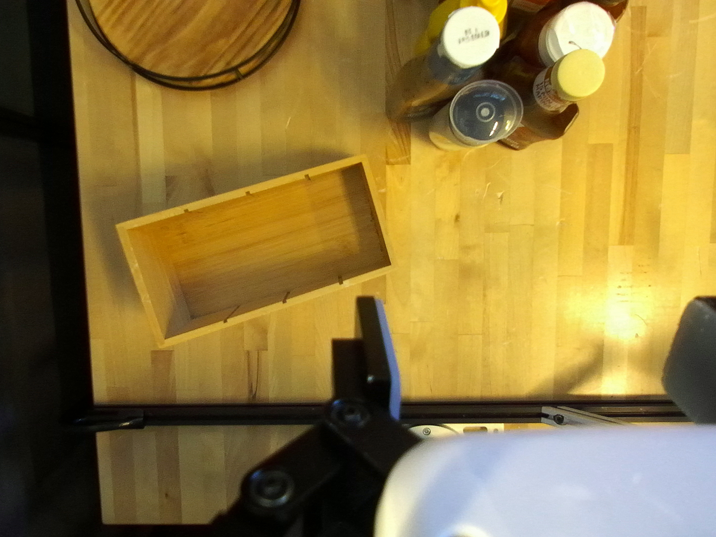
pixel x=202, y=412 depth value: 606 mm
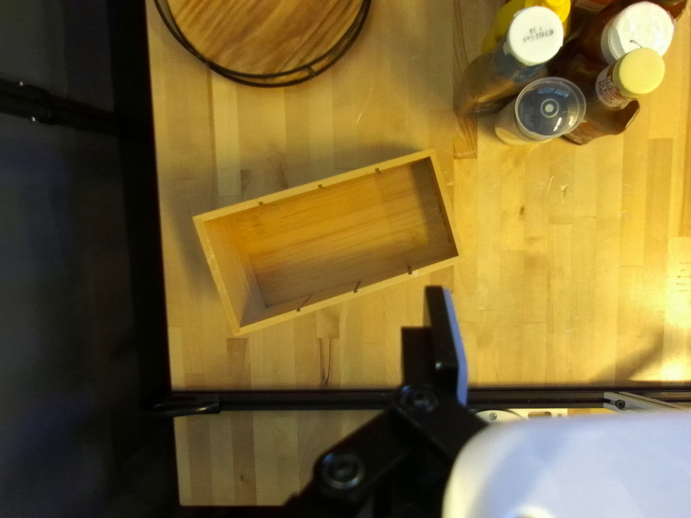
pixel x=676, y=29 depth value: 549 mm
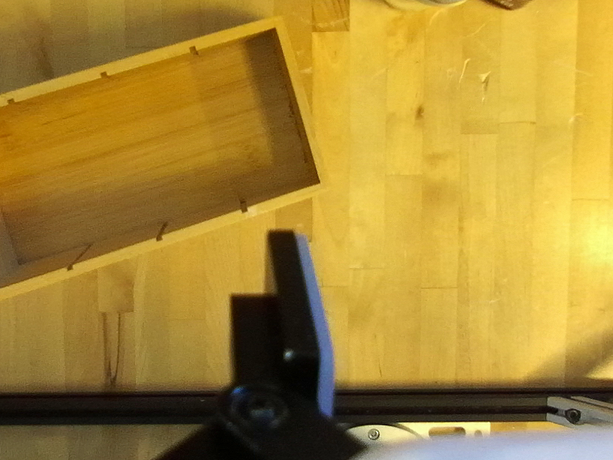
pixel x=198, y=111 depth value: 587 mm
